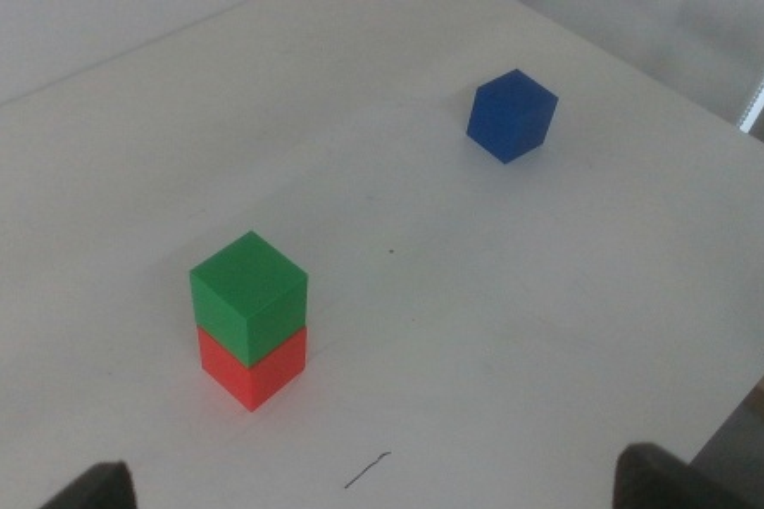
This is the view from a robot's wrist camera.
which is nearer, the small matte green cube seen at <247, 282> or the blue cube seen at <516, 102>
The small matte green cube.
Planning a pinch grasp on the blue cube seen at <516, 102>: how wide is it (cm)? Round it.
Approximately 7 centimeters.
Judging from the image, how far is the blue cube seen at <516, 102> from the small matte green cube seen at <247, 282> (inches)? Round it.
Around 13 inches, point to point.
